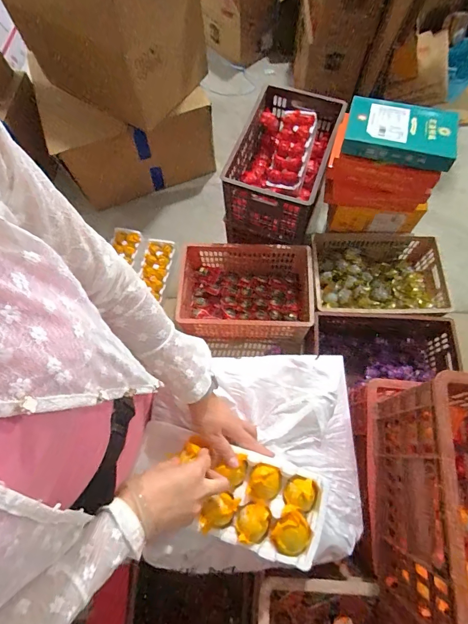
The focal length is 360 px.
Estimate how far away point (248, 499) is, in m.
0.506
